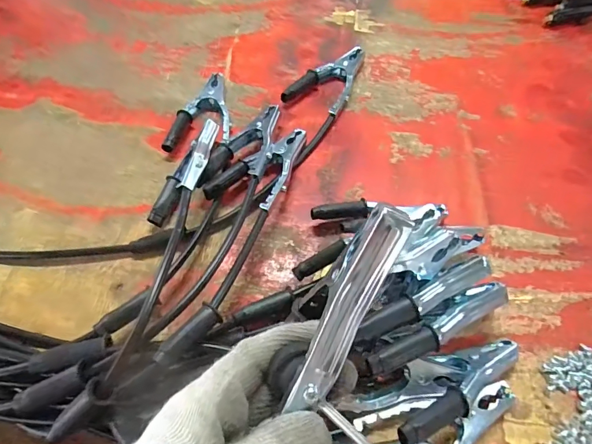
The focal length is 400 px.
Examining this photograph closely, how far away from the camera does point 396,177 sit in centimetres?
49.8

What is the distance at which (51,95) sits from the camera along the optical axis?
1.972 feet

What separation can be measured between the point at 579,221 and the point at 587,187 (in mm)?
43

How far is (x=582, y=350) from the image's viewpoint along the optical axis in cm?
37.9

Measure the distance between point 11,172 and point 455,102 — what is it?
1.940 ft

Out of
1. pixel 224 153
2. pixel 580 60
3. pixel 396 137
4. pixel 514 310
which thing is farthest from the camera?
pixel 580 60

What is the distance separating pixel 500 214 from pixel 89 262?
46.7cm

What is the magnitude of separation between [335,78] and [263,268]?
1.050ft

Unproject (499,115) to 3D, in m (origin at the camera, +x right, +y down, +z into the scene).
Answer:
(0.274, -0.144, 0.546)

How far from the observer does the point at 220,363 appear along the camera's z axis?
20.9cm

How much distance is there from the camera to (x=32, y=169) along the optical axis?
505mm

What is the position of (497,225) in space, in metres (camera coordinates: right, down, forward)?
(0.226, 0.004, 0.453)

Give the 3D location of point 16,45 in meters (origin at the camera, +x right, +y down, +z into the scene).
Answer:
(-0.421, -0.266, 0.609)

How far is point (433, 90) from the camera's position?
1.899 feet

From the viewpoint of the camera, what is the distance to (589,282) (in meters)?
0.418

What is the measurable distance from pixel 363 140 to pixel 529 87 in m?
0.255

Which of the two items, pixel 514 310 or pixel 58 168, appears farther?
pixel 58 168

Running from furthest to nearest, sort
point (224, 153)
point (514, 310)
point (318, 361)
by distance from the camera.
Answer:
point (224, 153) → point (514, 310) → point (318, 361)

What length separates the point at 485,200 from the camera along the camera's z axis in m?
0.482

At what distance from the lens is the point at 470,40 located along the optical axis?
0.634m

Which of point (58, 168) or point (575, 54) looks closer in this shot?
point (58, 168)

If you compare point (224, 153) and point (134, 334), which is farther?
point (224, 153)

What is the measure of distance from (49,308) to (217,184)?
0.215m
